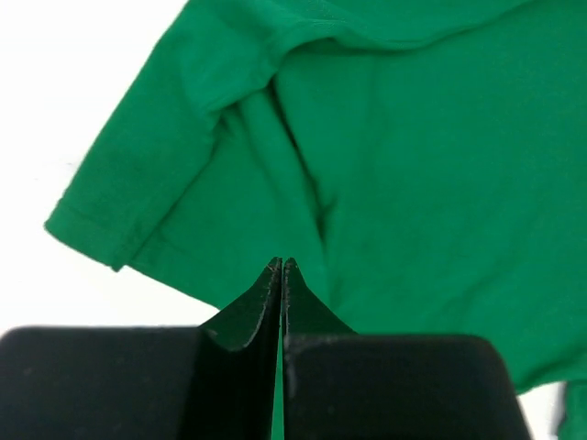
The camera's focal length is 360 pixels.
Depth of point 278,314 from the viewer? [metres] Digits only.

0.097

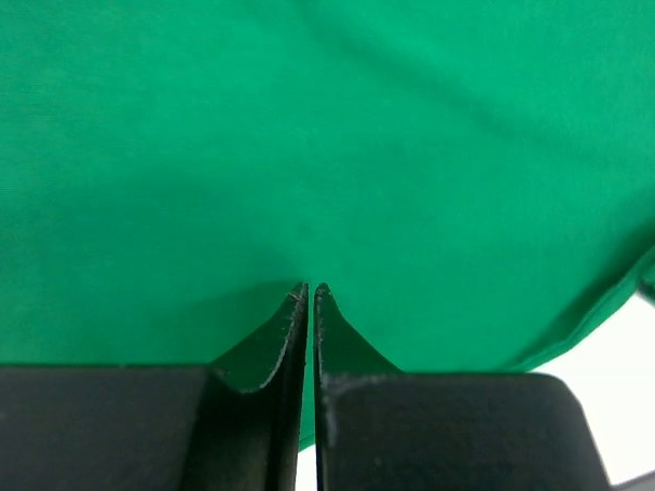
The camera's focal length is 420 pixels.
Depth of point 353,138 from the viewer? [metres] Digits only.

0.162

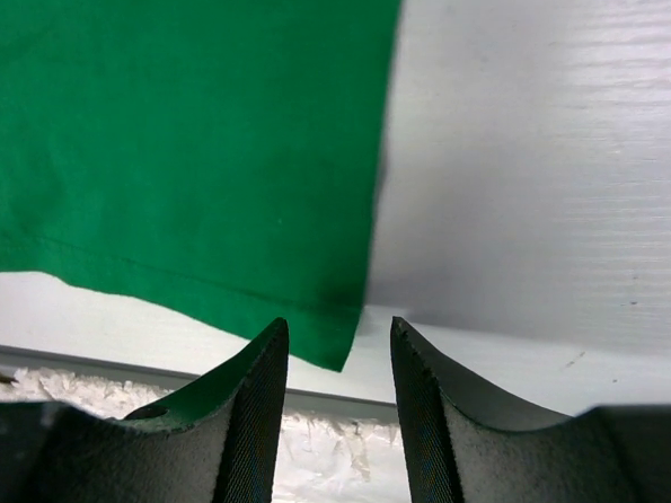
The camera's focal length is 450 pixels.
Depth of point 246,71 from the viewer? [metres] Digits only.

0.114

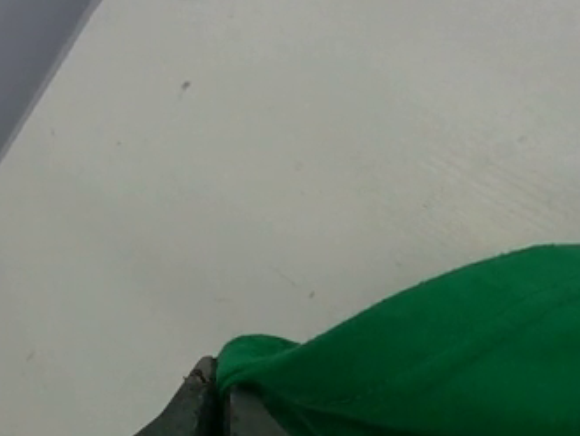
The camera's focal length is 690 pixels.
Depth of point 442,183 from the viewer? [metres] Digits only.

0.305

